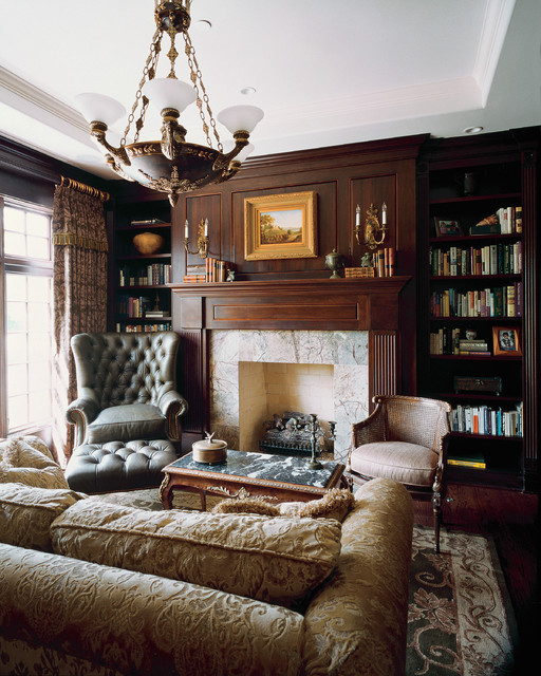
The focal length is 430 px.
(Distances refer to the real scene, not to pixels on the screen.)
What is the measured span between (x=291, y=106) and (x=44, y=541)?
3238 millimetres

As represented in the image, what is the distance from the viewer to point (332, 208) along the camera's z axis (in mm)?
3691

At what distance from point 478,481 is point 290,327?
76.7 inches

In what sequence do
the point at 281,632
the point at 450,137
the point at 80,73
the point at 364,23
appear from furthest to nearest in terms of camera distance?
the point at 450,137 > the point at 80,73 > the point at 364,23 > the point at 281,632

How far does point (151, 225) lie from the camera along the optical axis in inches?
173

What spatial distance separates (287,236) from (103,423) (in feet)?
7.10

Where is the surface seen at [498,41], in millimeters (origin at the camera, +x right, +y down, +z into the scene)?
(1181, -1537, 2236)

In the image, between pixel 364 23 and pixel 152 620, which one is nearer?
pixel 152 620

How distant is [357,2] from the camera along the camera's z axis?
2.14 metres

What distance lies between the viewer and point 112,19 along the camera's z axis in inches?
88.9

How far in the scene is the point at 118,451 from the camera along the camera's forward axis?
295 centimetres

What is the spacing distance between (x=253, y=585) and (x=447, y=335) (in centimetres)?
318

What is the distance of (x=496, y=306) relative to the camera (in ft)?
11.2

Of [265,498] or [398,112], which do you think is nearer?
[265,498]

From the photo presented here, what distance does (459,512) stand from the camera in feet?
9.66

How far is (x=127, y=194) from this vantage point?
14.6 ft

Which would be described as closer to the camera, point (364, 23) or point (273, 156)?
point (364, 23)

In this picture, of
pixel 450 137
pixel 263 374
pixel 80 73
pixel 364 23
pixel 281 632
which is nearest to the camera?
pixel 281 632

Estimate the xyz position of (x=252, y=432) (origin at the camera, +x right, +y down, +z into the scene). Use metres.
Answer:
(-0.18, 0.92, 4.18)

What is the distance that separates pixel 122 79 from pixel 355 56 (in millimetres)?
1537

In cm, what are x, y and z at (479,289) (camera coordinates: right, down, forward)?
(178, -41, 368)

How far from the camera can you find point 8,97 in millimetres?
2783

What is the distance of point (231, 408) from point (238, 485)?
1635 millimetres
